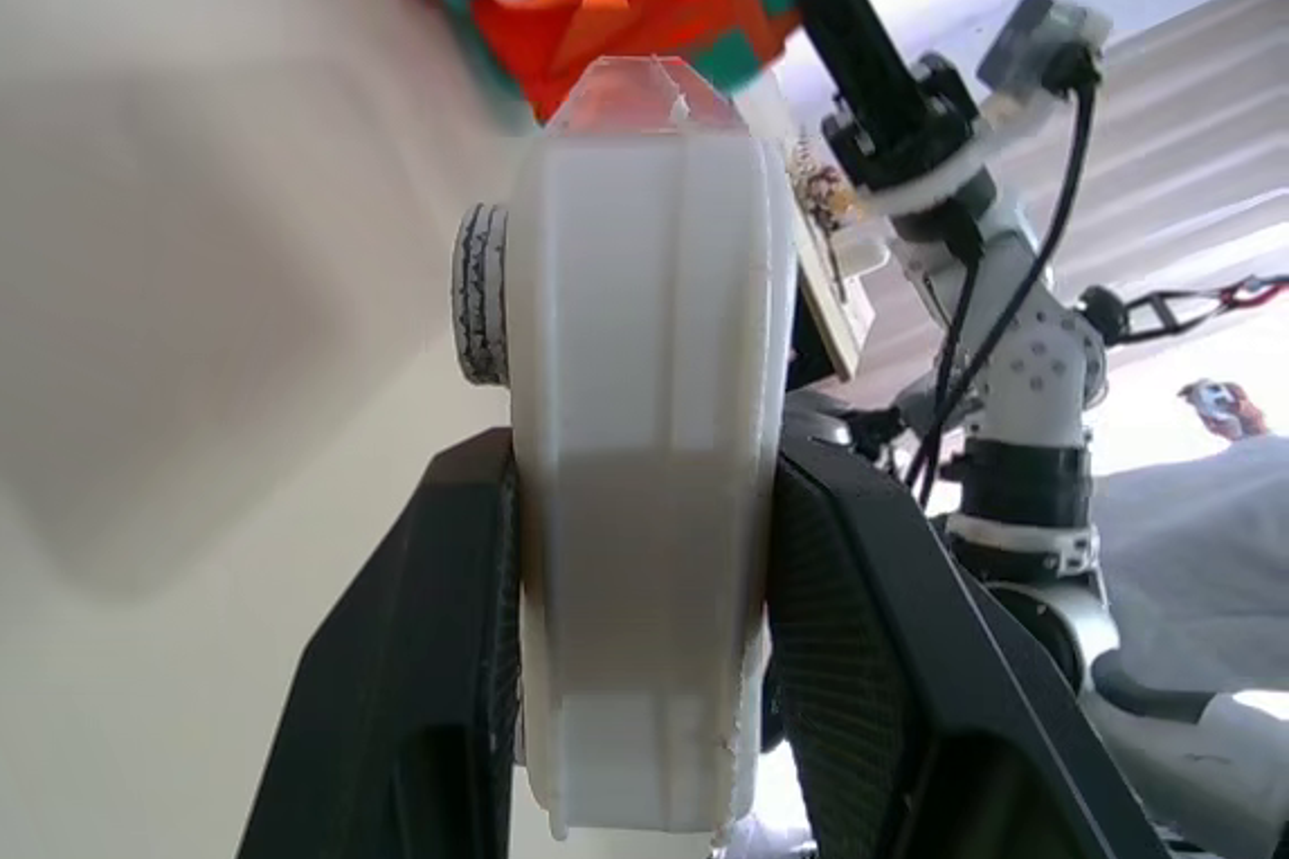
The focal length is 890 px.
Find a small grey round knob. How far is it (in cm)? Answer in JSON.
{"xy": [475, 288], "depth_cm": 9.9}
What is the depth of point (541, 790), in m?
0.106
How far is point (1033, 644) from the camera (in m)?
0.066
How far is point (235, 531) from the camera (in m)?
0.167
